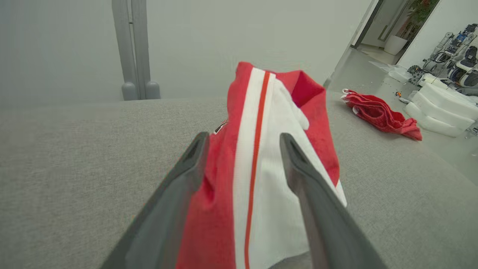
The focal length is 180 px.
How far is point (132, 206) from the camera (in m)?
0.16
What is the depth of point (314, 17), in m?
0.73
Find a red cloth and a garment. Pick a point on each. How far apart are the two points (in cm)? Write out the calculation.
Red cloth: at (371, 107), depth ≈ 40.3 cm
Garment: at (244, 232), depth ≈ 10.7 cm
Offset across the image ≈ 31.1 cm
Depth offset = 40.3 - 10.7 = 29.6 cm
Total distance = √(offset across the image² + depth offset²) = √(31.1² + 29.6²) = 42.9 cm
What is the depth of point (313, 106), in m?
0.17
